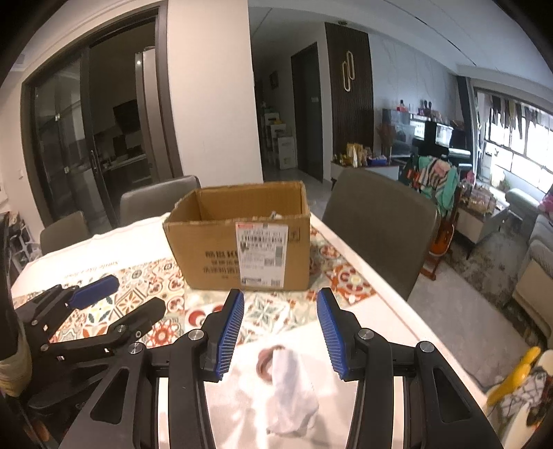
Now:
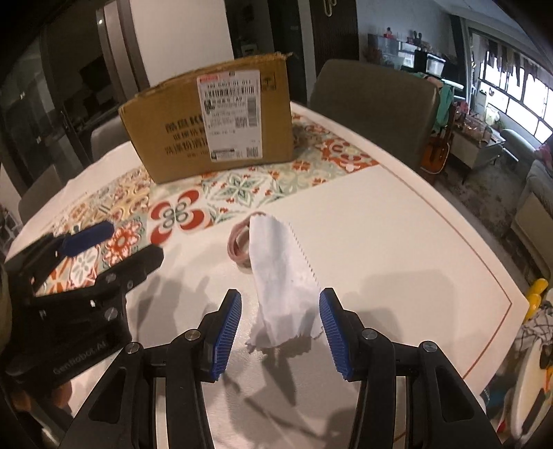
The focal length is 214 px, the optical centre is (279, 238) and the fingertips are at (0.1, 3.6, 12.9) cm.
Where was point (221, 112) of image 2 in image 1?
[254, 253]
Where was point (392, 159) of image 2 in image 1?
[388, 288]
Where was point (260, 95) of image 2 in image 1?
[286, 245]
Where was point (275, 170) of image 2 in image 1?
[293, 298]
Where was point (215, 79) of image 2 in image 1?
[251, 227]
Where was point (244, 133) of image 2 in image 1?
[271, 269]
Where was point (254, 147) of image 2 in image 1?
[278, 280]
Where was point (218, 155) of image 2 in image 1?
[247, 281]
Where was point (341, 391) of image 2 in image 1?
out of view
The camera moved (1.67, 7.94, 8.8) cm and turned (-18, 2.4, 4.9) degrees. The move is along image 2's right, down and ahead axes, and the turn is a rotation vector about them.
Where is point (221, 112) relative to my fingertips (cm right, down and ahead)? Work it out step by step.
Same point in image 1: (254, 253)
Lens distortion: too large to triangulate
Depth ≈ 21.9 cm
Right of the camera ≈ -7.0 cm
Down from the camera ≈ -15.2 cm
Offset = (right, down, depth) − fingertips = (-7.0, -15.2, 21.9) − (0.1, 3.6, 12.9) = (-7.1, -18.8, 9.0) cm
Would the fingertips close on that exact spot? no
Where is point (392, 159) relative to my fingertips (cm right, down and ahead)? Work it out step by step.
Same point in image 1: (388, 288)
Lens distortion: too large to triangulate
Depth ≈ 26.6 cm
Right of the camera ≈ 16.5 cm
Down from the camera ≈ -11.6 cm
Offset = (right, down, depth) − fingertips = (16.5, -11.6, 26.6) − (0.1, 3.6, 12.9) = (16.4, -15.2, 13.7) cm
Would the fingertips close on that exact spot? no
